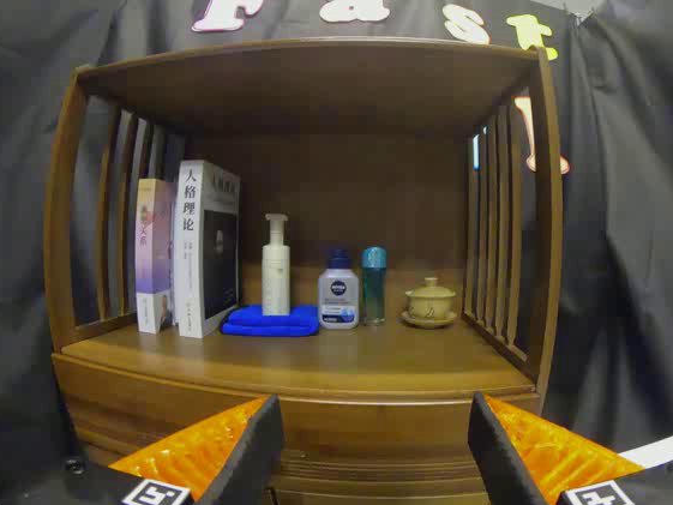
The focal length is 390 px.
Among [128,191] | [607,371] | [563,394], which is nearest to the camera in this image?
[128,191]

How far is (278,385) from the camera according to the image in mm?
367

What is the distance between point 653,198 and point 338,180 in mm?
884

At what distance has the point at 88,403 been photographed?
0.371 metres

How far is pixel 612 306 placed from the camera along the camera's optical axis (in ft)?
3.061

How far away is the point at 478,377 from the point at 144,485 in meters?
0.362

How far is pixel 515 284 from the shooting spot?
42.0 cm

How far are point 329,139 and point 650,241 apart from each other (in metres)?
0.890

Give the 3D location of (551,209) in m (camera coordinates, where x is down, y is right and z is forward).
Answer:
(-0.044, 0.191, 0.312)

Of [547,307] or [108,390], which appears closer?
[547,307]

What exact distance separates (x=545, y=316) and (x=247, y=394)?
0.293 meters

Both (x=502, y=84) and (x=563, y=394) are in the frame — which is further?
(x=563, y=394)

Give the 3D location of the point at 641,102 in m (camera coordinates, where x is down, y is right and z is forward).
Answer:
(-0.571, 0.979, 0.909)

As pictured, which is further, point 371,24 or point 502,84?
point 371,24

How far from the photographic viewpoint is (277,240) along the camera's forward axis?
620 millimetres

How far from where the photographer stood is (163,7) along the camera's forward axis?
3.672 ft

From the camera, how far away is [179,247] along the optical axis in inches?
20.23

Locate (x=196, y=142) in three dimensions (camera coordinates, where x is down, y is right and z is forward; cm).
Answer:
(-25.0, -28.8, 72.9)

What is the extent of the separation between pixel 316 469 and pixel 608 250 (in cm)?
105.9

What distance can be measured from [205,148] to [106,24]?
3.249 ft

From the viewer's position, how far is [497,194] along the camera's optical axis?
1.616 feet

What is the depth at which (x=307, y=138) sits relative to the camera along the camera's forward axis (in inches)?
27.91

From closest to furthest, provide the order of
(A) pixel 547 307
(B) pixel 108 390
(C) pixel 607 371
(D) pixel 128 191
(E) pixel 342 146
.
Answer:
(A) pixel 547 307
(B) pixel 108 390
(D) pixel 128 191
(E) pixel 342 146
(C) pixel 607 371
